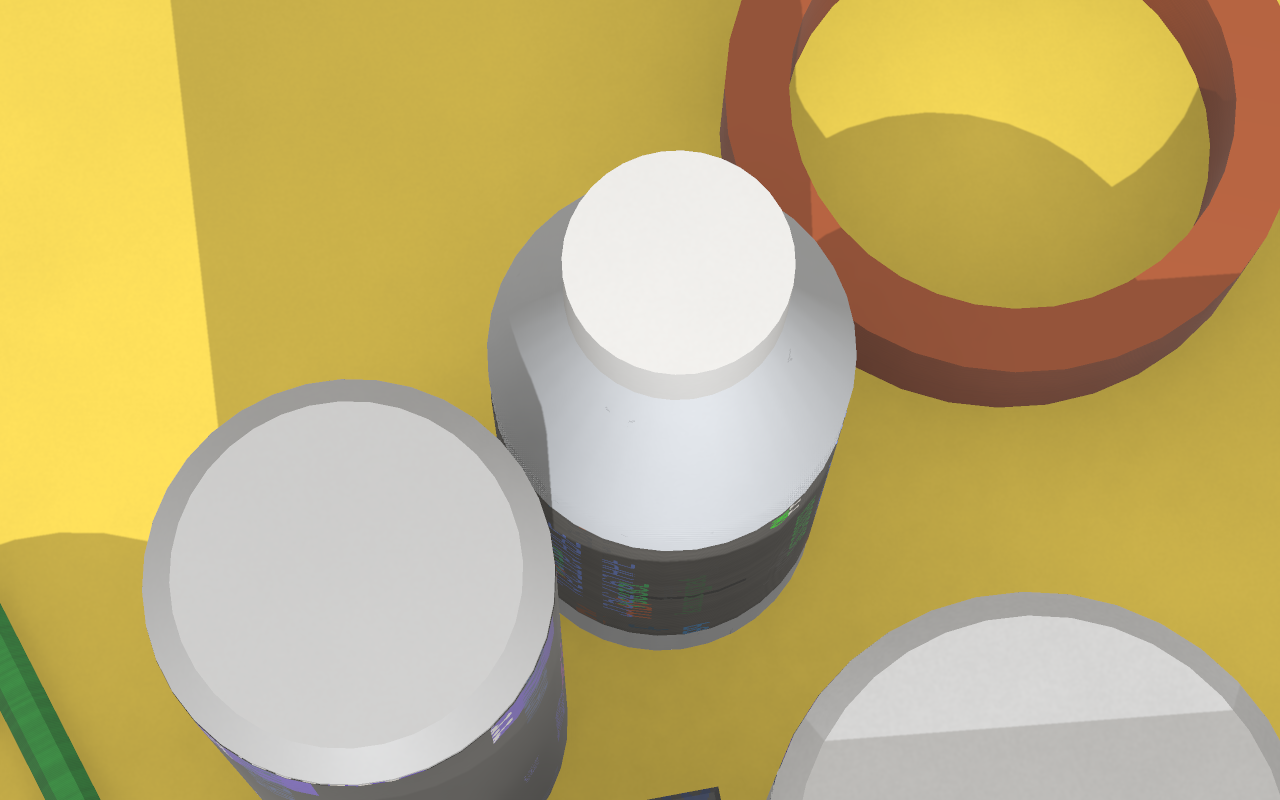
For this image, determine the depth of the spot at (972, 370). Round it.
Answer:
Approximately 52 cm.
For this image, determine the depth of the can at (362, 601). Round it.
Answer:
Approximately 40 cm.
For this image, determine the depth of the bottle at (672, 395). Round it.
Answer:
Approximately 41 cm.
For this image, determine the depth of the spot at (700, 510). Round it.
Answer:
Approximately 43 cm.
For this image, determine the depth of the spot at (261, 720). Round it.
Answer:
Approximately 39 cm.
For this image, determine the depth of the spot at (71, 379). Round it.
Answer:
Approximately 54 cm.
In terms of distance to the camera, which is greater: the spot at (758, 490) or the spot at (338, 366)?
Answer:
The spot at (338, 366) lies farther out.
